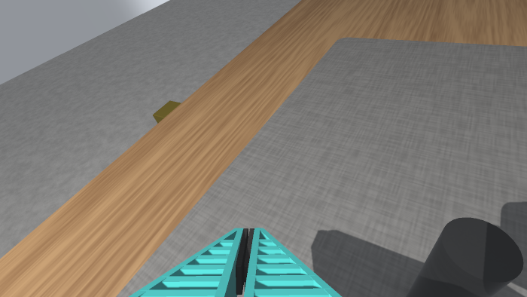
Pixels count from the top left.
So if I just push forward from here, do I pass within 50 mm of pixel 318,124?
No.

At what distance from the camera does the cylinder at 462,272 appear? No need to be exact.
93 mm.

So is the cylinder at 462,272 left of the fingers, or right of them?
Right.

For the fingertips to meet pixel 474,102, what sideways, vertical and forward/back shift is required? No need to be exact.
Right by 227 mm, up by 74 mm and forward by 153 mm.

